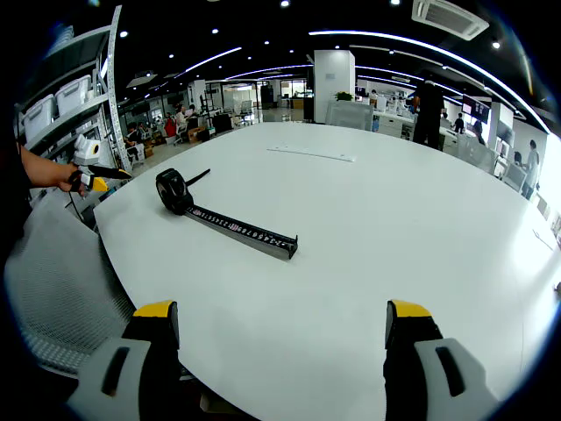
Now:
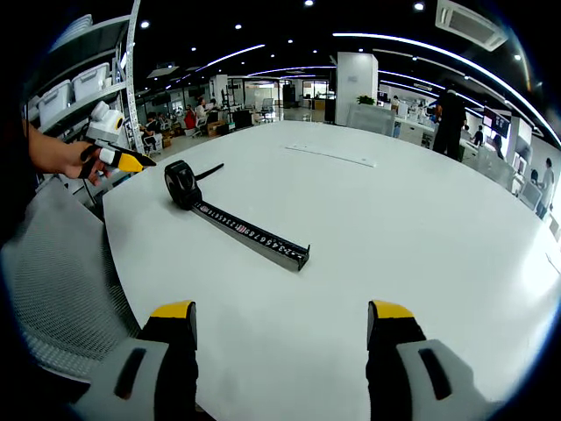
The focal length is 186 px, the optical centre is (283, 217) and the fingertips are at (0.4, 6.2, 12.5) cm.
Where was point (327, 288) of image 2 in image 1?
[316, 273]
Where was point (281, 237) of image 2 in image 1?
[271, 231]
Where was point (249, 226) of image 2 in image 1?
[241, 224]
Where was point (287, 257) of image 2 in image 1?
[278, 247]
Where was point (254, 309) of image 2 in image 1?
[247, 303]
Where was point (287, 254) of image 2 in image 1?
[278, 245]
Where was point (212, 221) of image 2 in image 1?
[205, 223]
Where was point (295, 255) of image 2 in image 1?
[285, 245]
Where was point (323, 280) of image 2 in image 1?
[312, 265]
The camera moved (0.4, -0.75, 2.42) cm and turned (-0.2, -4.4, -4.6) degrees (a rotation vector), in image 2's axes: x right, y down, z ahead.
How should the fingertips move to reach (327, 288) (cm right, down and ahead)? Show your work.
Same point in image 1: (316, 273)
Lens distortion: too large to triangulate
Depth by eye ≈ 18.8 cm
Right of the camera ≈ 4.8 cm
Down from the camera ≈ 7.9 cm
Offset = (right, down, depth) − fingertips = (4.8, 7.9, 18.8) − (0.4, 6.2, 12.5) = (4.4, 1.7, 6.3) cm
If I closed now, would that point be between the fingertips? no
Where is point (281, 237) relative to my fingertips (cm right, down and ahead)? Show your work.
Same point in image 1: (271, 231)
Lens distortion: small
With the camera's turn undone = (271, 231) rotated by (0.2, 4.4, 4.6) degrees = (284, 230)
Parallax in y = 230 − 237 = -7 px, too small to triangulate
Depth by eye ≈ 25.7 cm
Right of the camera = (x − centre x) × depth ÷ focal length = (281 − 283) × 25.7 ÷ 186 = -0.3 cm
Down from the camera = (y − centre y) × depth ÷ focal length = (237 − 217) × 25.7 ÷ 186 = 2.8 cm
Offset = (right, down, depth) − fingertips = (-0.3, 2.8, 25.7) − (0.4, 6.2, 12.5) = (-0.7, -3.4, 13.2) cm
If I closed now, would that point be between the fingertips? no
